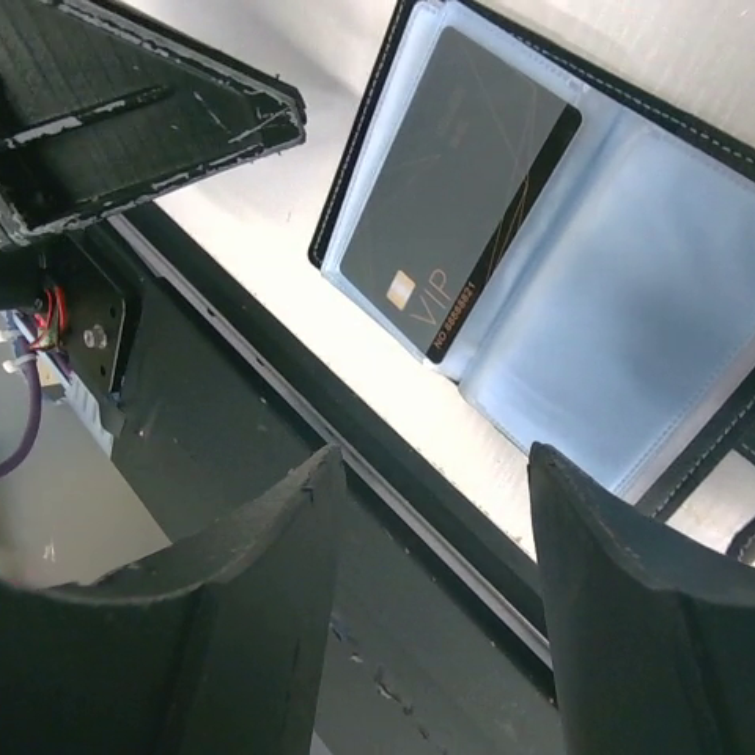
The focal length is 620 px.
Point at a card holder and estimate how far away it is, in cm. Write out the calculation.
Pixel: (673, 271)
Opposite edges: (494, 423), (665, 102)
Span in pixels = √((665 − 494)² + (423 − 102)²) = 364 px
Actual span ≈ 10.1 cm
Distance = focal length × actual span / span in pixels = 620 × 10.1 / 364 = 17.2 cm
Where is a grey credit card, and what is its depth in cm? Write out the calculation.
Pixel: (485, 134)
Opposite edges: (377, 306), (516, 70)
Span in pixels = √((516 − 377)² + (306 − 70)²) = 274 px
Actual span ≈ 8.4 cm
Distance = focal length × actual span / span in pixels = 620 × 8.4 / 274 = 19.0 cm
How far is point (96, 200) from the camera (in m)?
0.17
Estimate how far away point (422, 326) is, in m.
0.20
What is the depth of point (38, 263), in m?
0.34
